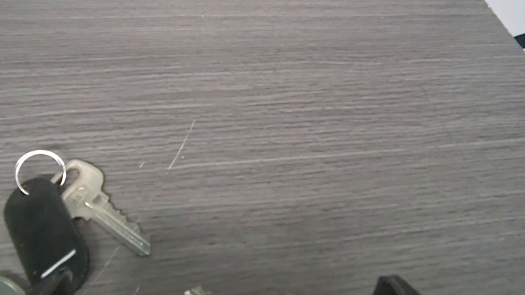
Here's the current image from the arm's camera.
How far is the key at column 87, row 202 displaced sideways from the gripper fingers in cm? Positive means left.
+6.5
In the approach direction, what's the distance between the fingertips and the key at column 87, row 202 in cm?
4.7
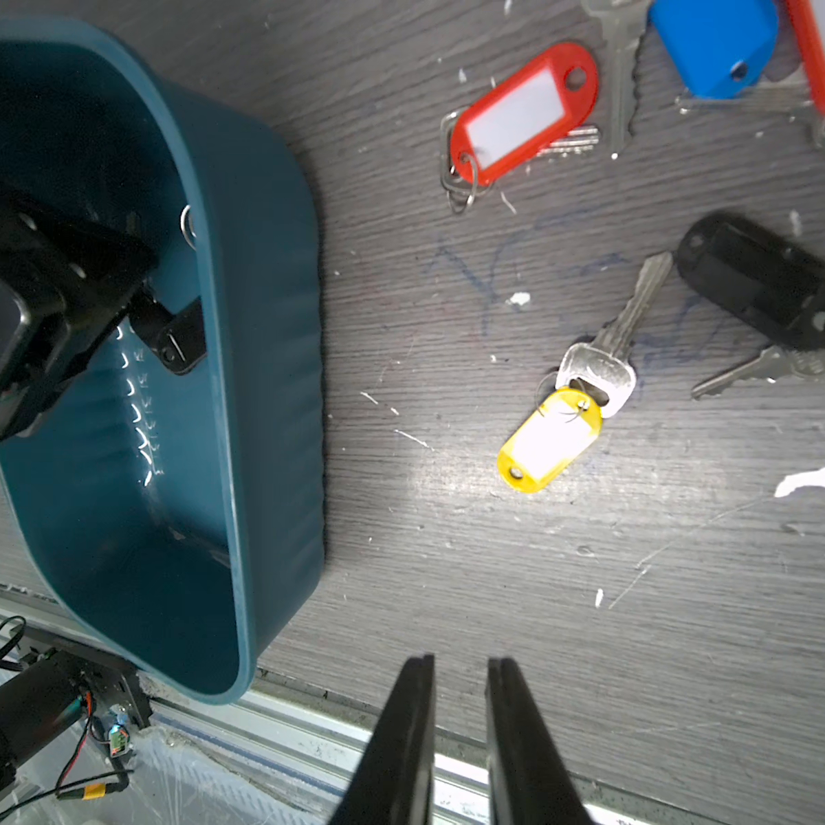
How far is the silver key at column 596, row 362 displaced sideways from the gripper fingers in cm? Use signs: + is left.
-4.1
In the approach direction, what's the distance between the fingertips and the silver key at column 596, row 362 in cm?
8.8
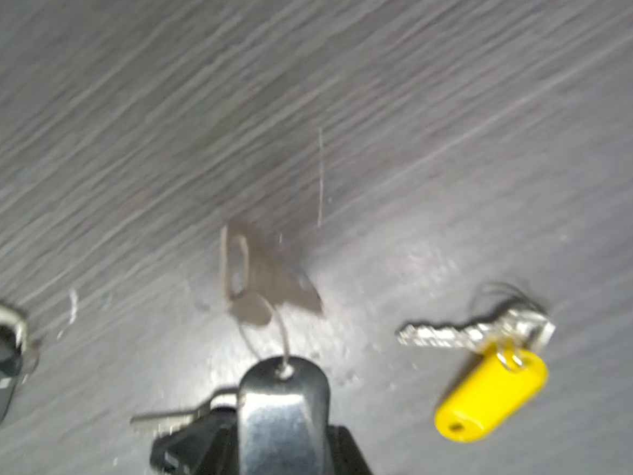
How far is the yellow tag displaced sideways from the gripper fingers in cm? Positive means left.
-7.4
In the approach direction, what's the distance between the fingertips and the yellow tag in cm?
3.5
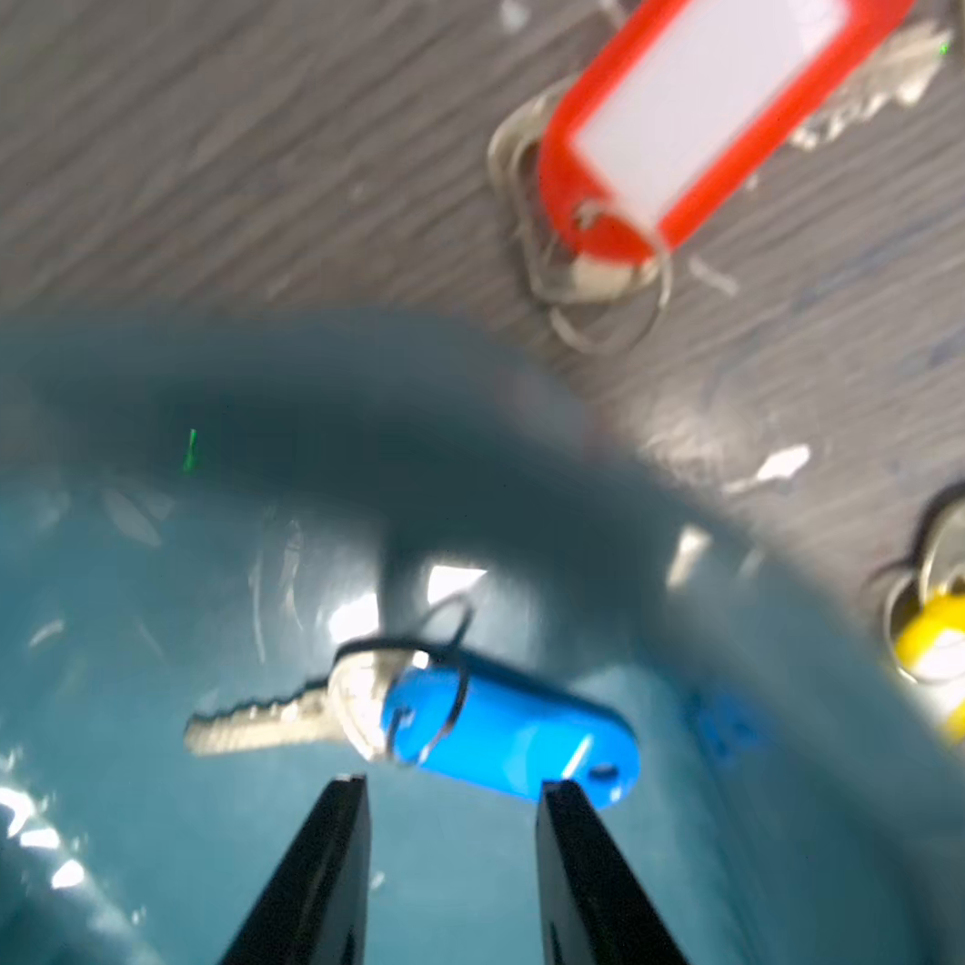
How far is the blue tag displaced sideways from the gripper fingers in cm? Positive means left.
-1.0
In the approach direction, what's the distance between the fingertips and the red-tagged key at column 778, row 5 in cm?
1.7
